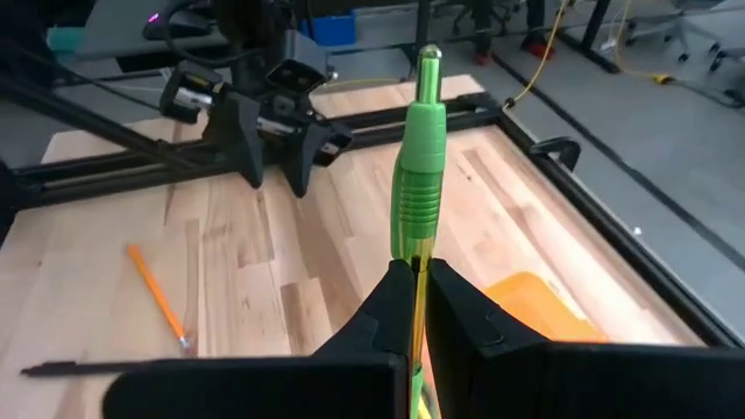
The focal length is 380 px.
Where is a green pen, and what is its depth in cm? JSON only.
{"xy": [420, 161], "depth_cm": 9.6}
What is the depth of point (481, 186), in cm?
55.3
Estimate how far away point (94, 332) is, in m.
0.382
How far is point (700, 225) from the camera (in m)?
1.783
